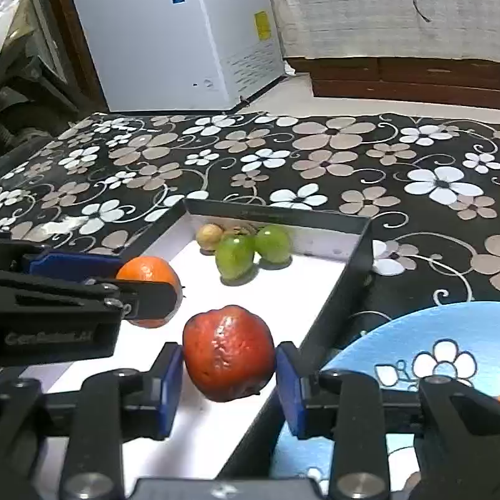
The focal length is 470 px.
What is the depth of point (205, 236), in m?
0.39
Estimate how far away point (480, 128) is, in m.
0.48
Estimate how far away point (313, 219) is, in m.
0.34
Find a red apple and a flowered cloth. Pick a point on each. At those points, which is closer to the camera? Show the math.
Red apple: at (227, 344), depth ≈ 13.4 cm
Flowered cloth: at (459, 229), depth ≈ 34.7 cm
Compare the depths: 13.4 < 34.7
Closer to the camera: red apple
